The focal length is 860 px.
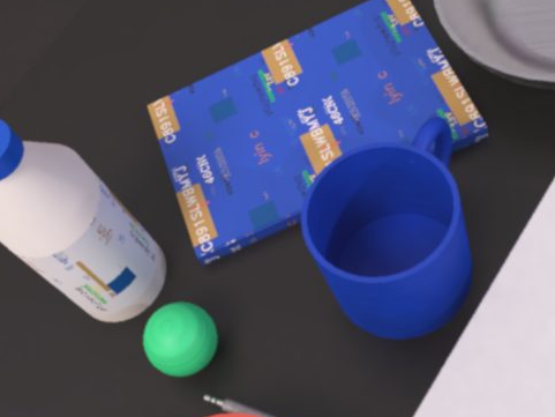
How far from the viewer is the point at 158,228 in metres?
0.565

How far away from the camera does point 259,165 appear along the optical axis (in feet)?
1.813

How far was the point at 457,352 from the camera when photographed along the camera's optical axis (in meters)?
0.442

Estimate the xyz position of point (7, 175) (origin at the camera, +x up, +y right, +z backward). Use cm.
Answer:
(1.7, -13.4, -42.2)

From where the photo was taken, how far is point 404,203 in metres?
0.504

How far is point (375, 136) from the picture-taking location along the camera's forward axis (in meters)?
0.539

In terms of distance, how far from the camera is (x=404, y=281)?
16.44 inches

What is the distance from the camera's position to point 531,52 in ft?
1.788

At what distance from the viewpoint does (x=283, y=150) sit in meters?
0.553

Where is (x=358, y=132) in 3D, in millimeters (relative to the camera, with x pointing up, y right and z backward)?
(48, 51, -544)

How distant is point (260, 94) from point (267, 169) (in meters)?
0.061

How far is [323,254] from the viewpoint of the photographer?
476 mm

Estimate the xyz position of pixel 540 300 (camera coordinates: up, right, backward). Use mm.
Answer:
(-48, 135, -443)
